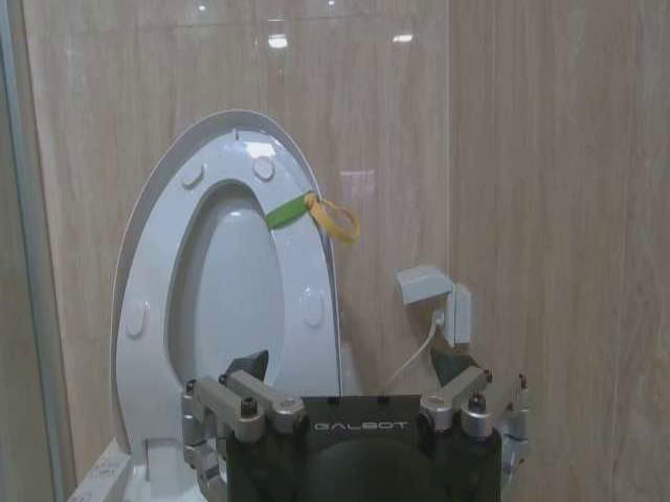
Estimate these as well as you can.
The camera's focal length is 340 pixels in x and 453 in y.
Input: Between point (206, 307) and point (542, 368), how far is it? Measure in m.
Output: roughly 0.554m
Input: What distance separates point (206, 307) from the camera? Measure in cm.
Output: roughly 60.6cm
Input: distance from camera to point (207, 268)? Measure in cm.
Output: roughly 60.7cm
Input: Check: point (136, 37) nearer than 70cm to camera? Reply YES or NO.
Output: NO
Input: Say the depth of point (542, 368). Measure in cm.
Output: roughly 49.5cm
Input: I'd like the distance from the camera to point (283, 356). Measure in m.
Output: roughly 0.539m
